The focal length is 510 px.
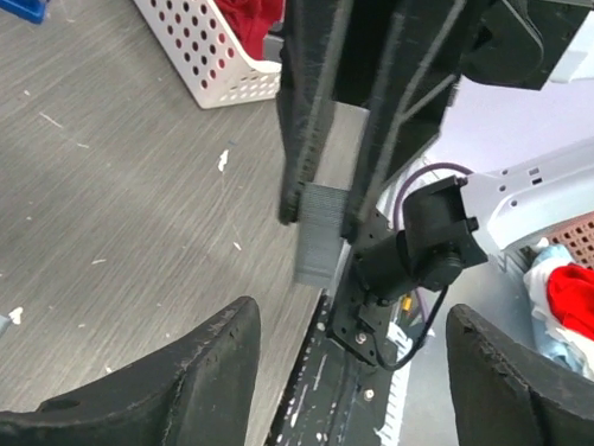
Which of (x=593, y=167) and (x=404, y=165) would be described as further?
(x=593, y=167)

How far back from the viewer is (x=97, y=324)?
353mm

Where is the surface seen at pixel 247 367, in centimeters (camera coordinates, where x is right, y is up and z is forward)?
(-1.2, -3.7, 13.2)

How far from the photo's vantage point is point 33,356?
32.0 cm

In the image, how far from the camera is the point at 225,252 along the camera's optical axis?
454 millimetres

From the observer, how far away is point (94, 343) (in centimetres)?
34.6

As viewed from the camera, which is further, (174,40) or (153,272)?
(174,40)

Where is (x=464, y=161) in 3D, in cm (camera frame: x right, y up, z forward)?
(26.4, 9.6, 78.6)

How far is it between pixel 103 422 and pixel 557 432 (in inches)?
2.19

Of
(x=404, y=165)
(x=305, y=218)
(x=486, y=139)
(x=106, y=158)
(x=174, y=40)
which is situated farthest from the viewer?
(x=486, y=139)

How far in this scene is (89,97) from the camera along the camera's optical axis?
0.44 m

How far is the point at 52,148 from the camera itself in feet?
1.29

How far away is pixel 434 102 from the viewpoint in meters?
0.19

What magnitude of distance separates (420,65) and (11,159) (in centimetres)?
31.9

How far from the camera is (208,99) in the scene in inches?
19.90

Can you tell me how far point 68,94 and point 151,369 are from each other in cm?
38.6

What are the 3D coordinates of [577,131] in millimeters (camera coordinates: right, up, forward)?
(401, 132, 694)

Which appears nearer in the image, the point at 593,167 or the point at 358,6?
the point at 358,6

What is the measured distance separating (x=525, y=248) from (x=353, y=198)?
2.799 ft

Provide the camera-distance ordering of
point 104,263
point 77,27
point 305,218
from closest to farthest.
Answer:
point 305,218, point 104,263, point 77,27

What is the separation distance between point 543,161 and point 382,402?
27.1 centimetres

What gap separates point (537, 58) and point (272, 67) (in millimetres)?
282

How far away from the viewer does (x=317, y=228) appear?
151 mm
